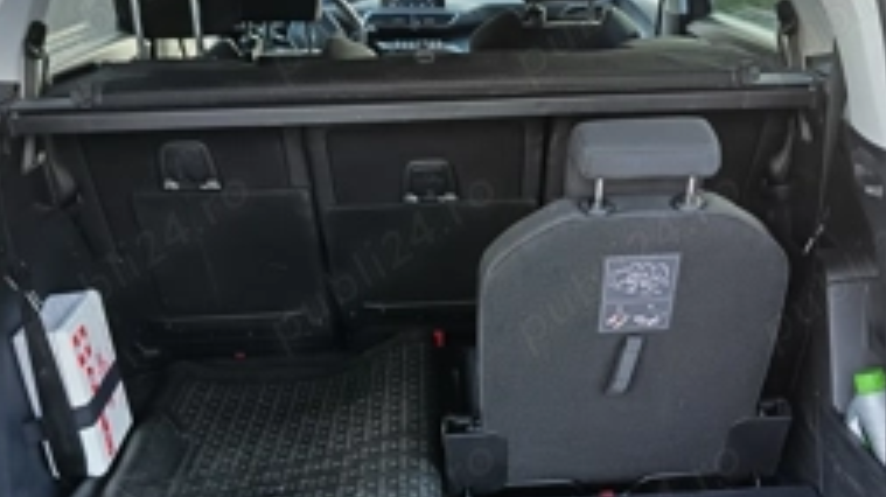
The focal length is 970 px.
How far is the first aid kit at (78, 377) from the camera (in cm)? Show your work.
Edge pixels: (51, 295), (100, 478)
True size ~ 29.3 cm
Apparent size = sqrt((100 - 51)**2 + (478 - 295)**2) = 189 px
Depth = focal length * true size / apparent size = 970 * 29.3 / 189 = 150.4 cm
